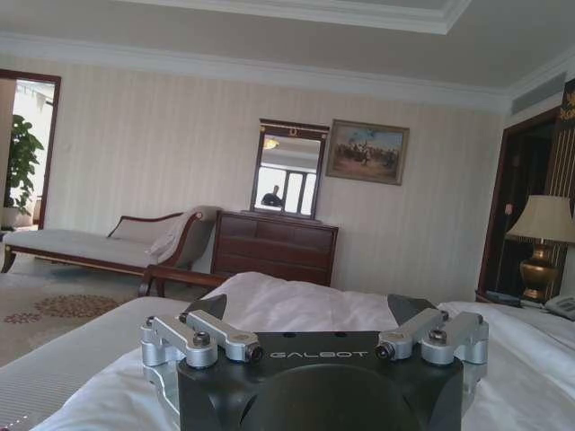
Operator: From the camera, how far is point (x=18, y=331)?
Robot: The depth is 210.4 centimetres.
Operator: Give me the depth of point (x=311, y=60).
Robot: I'd estimate 344.4 centimetres.
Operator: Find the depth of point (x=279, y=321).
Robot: Depth: 116.6 centimetres.
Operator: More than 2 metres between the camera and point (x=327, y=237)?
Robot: yes
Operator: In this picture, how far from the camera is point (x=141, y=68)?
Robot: I'd estimate 372.8 centimetres.
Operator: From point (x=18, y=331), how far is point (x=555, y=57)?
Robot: I'd say 422.8 centimetres.
